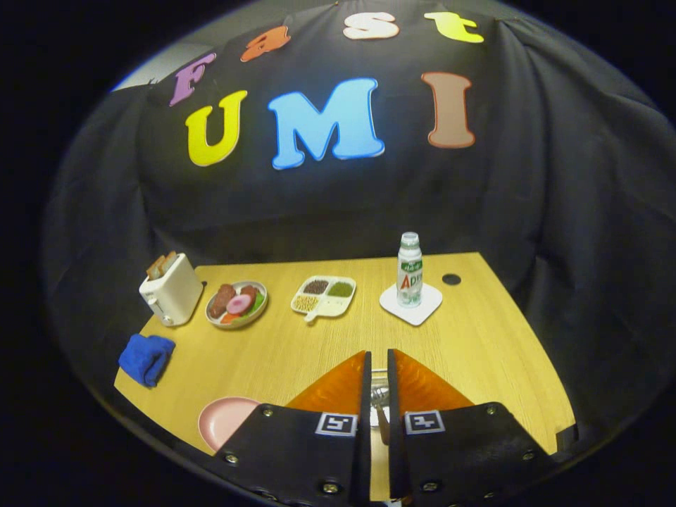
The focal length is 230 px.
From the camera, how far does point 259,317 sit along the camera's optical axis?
1.794 feet

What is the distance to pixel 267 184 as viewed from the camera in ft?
2.309

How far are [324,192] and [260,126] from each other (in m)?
0.340

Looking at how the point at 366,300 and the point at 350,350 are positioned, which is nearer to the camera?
the point at 350,350

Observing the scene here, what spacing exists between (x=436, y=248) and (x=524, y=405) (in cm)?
60.1

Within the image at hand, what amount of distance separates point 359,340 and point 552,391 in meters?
0.402

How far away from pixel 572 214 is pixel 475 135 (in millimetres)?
408

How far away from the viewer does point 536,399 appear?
0.620ft

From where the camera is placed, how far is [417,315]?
0.458 m

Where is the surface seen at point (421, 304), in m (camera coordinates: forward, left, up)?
(0.489, -0.187, -0.134)

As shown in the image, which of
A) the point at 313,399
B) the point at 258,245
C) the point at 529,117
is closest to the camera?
the point at 313,399

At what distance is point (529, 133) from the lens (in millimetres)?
438

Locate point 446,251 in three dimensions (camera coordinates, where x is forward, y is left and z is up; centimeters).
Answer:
(70.6, -35.8, 0.9)

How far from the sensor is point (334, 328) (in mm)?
481

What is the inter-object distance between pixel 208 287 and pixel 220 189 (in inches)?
15.47

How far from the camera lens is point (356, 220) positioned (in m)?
0.722

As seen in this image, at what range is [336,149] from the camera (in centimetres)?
61.3

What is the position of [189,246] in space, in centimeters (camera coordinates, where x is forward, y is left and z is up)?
(89.9, 68.8, 4.2)

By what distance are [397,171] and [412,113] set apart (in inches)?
8.29

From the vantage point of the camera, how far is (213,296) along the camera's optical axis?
60.5cm

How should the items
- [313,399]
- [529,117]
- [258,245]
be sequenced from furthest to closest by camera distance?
[258,245], [529,117], [313,399]

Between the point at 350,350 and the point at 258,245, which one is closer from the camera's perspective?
the point at 350,350
